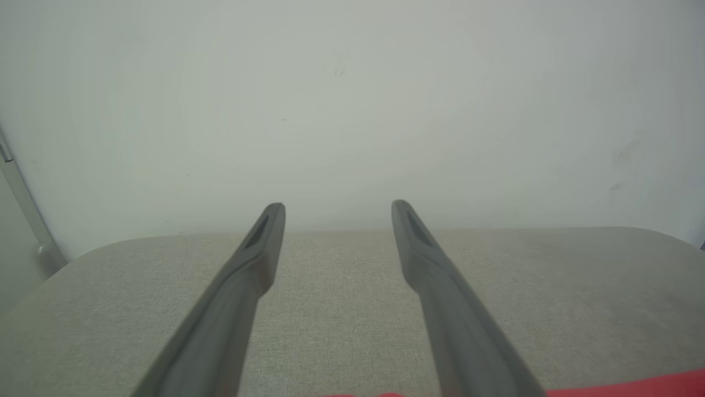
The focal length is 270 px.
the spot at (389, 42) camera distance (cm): 50.1
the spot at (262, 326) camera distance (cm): 27.8
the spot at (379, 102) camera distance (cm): 54.3
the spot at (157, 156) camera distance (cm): 54.5
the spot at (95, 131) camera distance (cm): 51.4
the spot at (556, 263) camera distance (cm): 39.2
